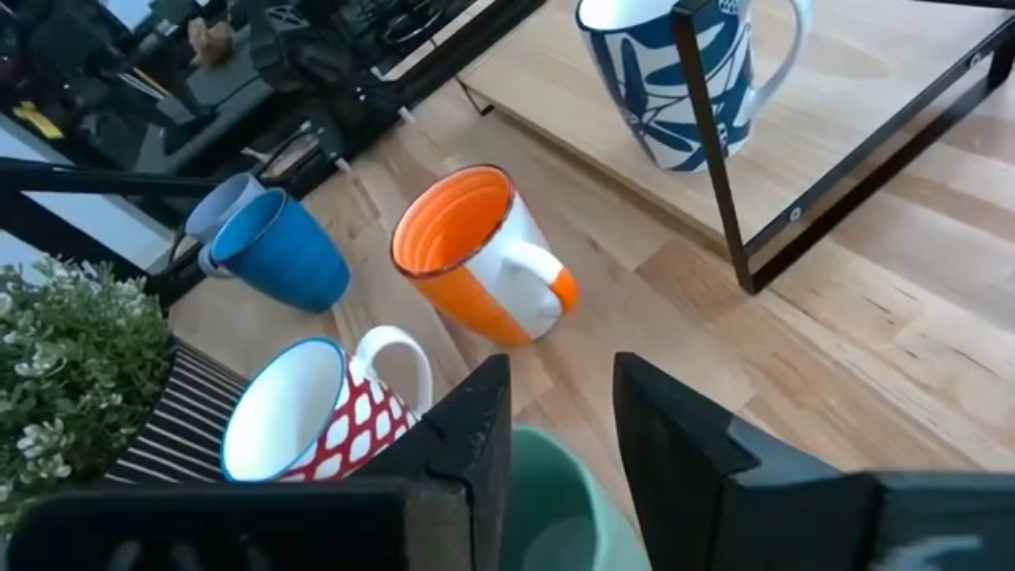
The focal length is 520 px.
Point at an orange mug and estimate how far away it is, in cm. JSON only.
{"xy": [476, 254], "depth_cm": 27.5}
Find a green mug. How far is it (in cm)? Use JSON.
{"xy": [547, 508], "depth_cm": 25.5}
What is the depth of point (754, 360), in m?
0.277
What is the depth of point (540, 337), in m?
0.357
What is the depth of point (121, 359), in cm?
30.0
